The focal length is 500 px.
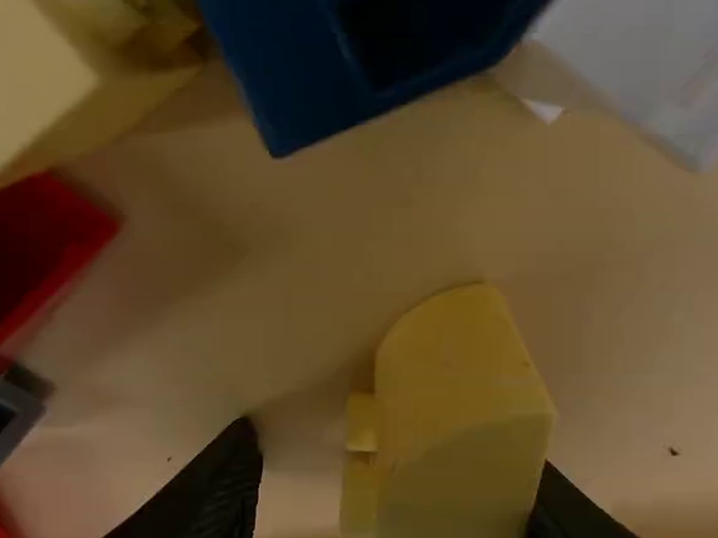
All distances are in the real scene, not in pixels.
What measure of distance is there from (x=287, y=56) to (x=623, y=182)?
0.198 ft

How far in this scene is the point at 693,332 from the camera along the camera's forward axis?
86 mm

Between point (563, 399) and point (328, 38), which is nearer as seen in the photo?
point (328, 38)

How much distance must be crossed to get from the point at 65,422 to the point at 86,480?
15 mm

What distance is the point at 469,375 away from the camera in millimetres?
65

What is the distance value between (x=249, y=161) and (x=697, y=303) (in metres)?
0.078

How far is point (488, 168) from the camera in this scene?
0.243ft

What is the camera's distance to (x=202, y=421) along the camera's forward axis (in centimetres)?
9.4

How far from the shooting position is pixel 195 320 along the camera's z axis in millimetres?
85

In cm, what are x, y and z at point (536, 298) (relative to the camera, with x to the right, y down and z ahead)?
(3.0, 0.5, 8.3)

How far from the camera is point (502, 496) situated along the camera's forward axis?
63 mm

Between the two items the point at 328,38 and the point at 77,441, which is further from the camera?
the point at 77,441

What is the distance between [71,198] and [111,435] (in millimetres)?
49

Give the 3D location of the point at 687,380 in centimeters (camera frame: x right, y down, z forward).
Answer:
(6.0, 2.1, 9.0)

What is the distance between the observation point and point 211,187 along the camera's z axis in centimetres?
7.5

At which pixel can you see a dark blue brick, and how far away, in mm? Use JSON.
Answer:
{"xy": [389, 42], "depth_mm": 37}

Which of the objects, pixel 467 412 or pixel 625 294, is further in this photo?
pixel 625 294

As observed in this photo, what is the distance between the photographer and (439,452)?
6.1cm
